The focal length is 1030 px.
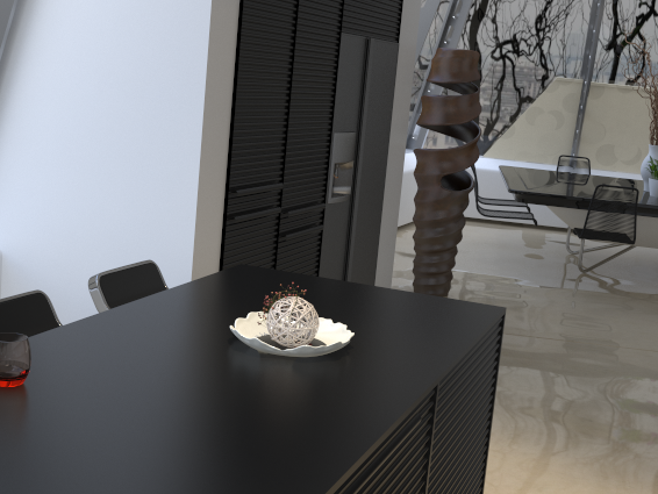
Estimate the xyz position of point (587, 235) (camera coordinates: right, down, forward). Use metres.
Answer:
(2.14, -0.10, 8.43)

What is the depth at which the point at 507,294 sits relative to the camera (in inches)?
314

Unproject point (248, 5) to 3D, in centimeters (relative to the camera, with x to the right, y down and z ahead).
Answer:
(-35, -107, 455)

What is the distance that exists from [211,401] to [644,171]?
7.84 metres

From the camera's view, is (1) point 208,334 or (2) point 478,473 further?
(2) point 478,473

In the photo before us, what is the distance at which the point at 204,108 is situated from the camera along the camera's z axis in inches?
171

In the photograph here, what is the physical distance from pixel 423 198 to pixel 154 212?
11.0 ft

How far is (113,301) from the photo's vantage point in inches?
138

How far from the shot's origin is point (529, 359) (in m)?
6.15

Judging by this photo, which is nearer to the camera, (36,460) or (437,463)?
(36,460)

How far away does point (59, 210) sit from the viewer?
4670mm

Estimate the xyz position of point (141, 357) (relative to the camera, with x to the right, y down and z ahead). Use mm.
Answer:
(-466, 274, 2592)

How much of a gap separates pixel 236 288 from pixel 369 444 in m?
1.40

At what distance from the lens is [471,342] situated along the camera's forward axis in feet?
9.93

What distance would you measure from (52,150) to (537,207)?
7.96m

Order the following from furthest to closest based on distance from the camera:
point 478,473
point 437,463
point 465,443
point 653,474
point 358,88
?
point 358,88
point 653,474
point 478,473
point 465,443
point 437,463

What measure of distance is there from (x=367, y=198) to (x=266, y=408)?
421 cm

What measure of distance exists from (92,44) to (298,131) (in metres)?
1.21

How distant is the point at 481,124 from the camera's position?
1212 centimetres

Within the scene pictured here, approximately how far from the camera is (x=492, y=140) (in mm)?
12186

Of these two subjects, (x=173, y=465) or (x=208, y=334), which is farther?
(x=208, y=334)

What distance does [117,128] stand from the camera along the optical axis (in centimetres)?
451

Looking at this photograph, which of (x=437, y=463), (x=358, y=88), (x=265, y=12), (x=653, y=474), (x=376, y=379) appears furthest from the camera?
(x=358, y=88)
